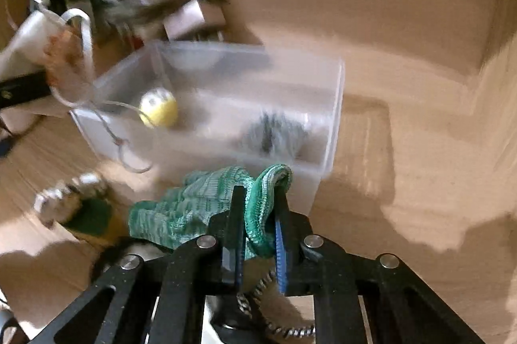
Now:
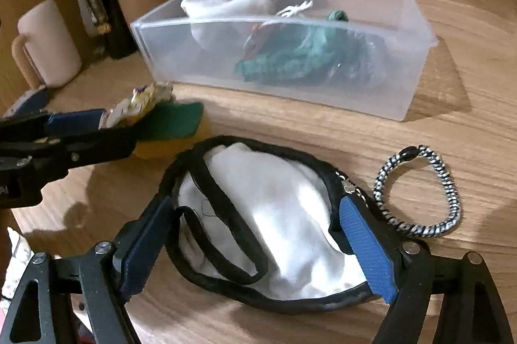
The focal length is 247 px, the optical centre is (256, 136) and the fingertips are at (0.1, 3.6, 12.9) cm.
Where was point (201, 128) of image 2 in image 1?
[109, 230]
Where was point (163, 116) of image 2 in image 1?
[87, 212]
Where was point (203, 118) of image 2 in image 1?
[111, 223]
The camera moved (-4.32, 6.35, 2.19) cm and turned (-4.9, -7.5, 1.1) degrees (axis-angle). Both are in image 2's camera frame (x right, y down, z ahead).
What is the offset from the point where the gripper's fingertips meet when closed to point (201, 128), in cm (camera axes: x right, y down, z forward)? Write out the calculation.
Same point in image 1: (109, 230)
Lens distortion: too large to triangulate
Estimated depth ≈ 15.5 cm
Right of the camera = (x - centre x) * depth / focal length = (201 - 256) * 15.5 / 247 = -3.5 cm
Down from the camera = (y - centre y) * depth / focal length = (128 - 136) * 15.5 / 247 = -0.5 cm
From the fingertips = (right, down, depth) - fingertips = (-3.5, -0.5, 15.5) - (0.1, 3.6, 12.9) = (-3.6, -4.1, 2.6) cm
Between the fingers? no
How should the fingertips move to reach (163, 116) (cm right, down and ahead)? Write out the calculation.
Same point in image 1: (87, 212)
Lens distortion: too large to triangulate
Estimated depth ≈ 15.7 cm
Right of the camera ≈ -6.3 cm
Down from the camera ≈ -1.3 cm
From the fingertips = (right, down, depth) - fingertips = (-6.3, -1.3, 15.7) - (0.1, 3.6, 12.9) = (-6.4, -4.9, 2.8) cm
Between the fingers? no
